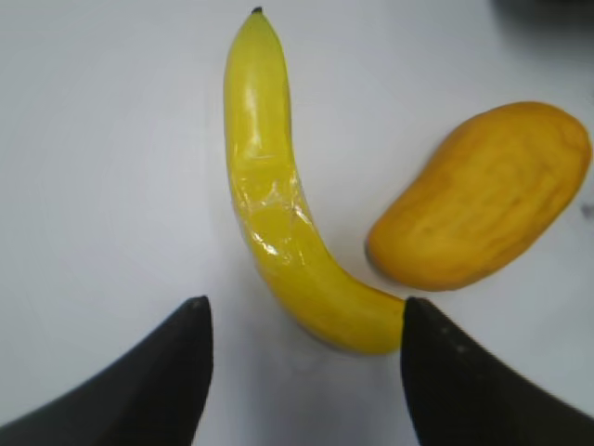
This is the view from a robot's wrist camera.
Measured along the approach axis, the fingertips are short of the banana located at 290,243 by 11cm.
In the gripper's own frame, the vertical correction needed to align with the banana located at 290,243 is 3cm down.
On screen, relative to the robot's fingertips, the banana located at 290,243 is higher.
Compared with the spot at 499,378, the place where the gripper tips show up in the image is higher.
